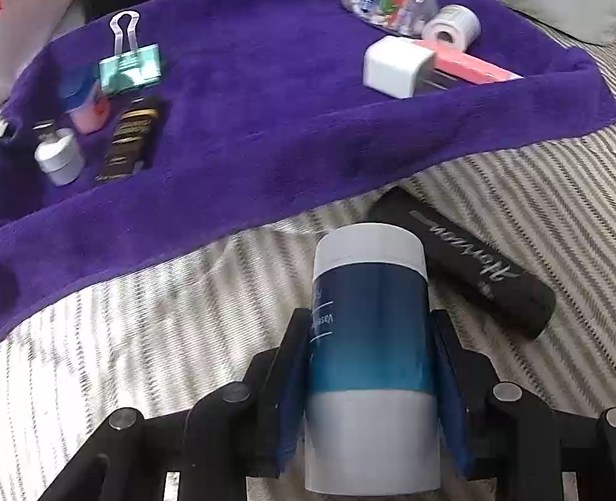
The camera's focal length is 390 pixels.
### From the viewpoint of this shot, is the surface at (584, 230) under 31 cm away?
Yep

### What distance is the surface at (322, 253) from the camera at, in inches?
4.5 in

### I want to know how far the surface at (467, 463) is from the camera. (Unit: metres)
0.064 m

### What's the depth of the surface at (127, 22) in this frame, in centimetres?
20.1 cm

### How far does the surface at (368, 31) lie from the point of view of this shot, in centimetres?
23.1 cm

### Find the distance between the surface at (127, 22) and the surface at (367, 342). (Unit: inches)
9.6 in

